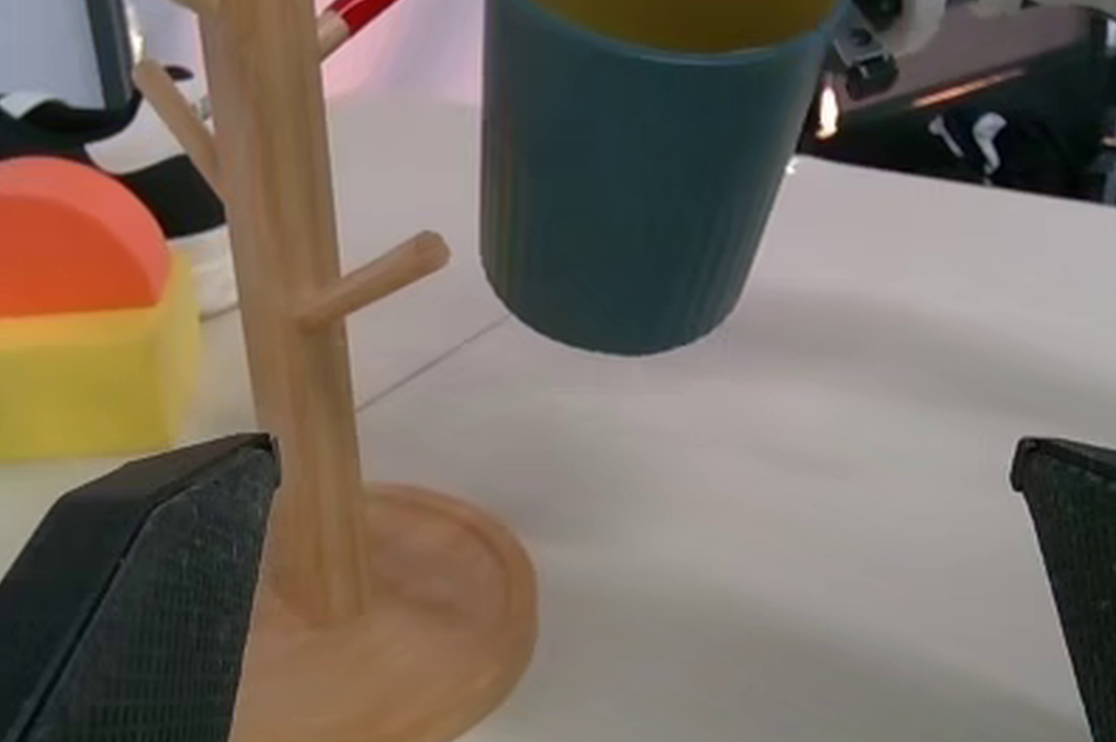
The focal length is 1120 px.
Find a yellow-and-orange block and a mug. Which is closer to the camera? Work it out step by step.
Yellow-and-orange block: at (49, 307), depth ~ 42.9 cm
Mug: at (628, 178), depth ~ 24.7 cm
Comparison: 24.7 < 42.9
Answer: mug
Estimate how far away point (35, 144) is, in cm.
49.8
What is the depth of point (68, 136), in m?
0.507
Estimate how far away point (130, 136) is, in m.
0.506
